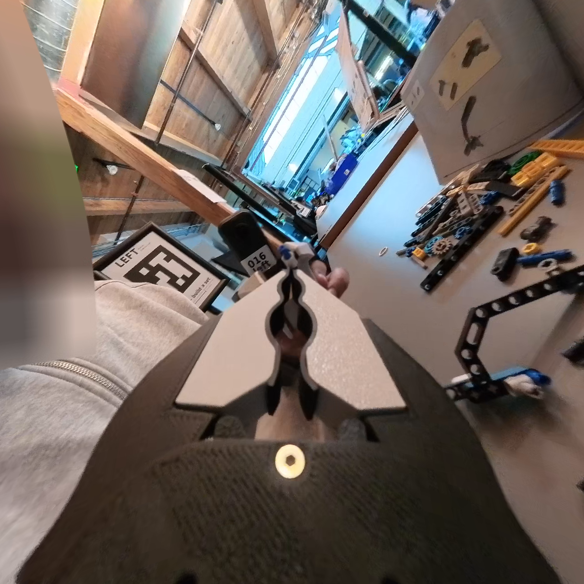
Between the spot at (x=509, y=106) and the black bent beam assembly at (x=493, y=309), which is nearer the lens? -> The black bent beam assembly at (x=493, y=309) is the nearer one.
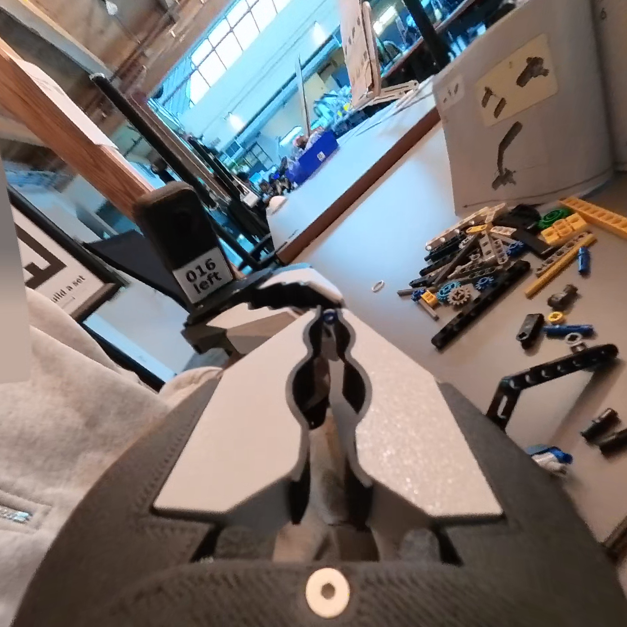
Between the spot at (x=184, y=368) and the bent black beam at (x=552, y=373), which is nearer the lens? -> The bent black beam at (x=552, y=373) is the nearer one.
